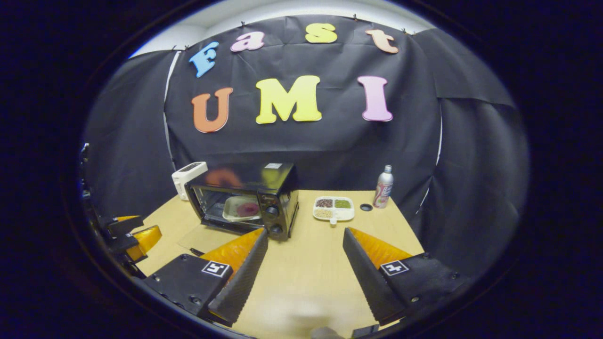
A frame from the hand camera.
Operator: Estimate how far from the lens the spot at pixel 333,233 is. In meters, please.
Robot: 0.44
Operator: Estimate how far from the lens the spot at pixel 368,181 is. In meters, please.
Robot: 0.76
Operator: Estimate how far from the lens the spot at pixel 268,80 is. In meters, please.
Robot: 0.64
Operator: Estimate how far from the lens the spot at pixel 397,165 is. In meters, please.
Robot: 0.69
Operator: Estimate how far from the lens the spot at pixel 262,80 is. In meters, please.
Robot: 0.64
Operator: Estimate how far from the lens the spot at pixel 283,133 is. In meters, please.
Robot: 0.74
